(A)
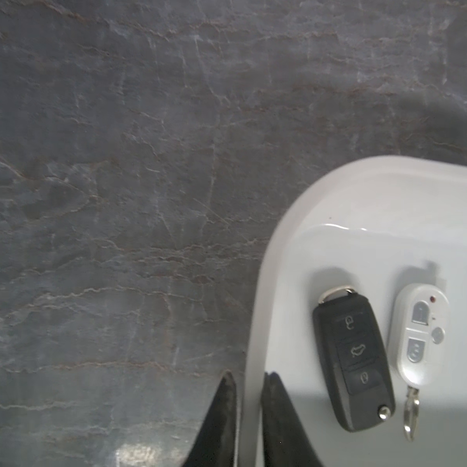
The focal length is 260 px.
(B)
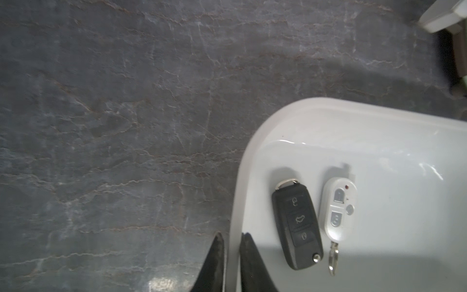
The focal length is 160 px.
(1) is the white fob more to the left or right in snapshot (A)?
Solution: right
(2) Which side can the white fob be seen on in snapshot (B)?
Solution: right
